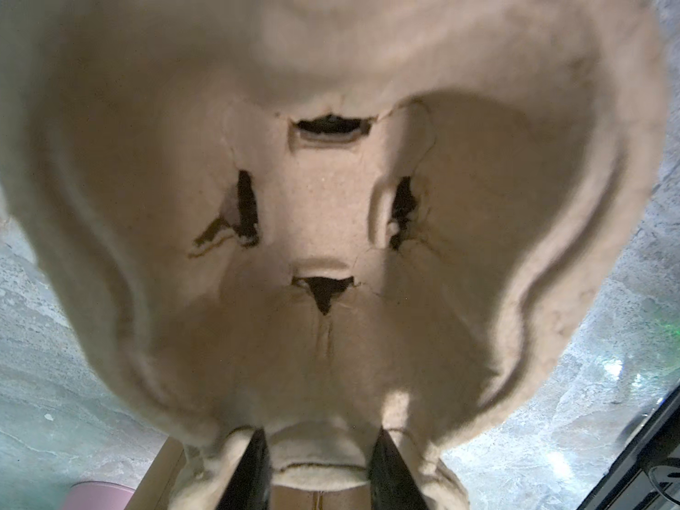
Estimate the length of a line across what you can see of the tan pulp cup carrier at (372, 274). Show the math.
Physical size ≈ 10.6 cm
Opposite edges: (45, 274), (607, 274)
Size in the image = 607 - 45 = 562 px
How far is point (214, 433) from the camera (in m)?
0.083
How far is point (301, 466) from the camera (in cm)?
8.9
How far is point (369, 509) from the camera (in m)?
0.107
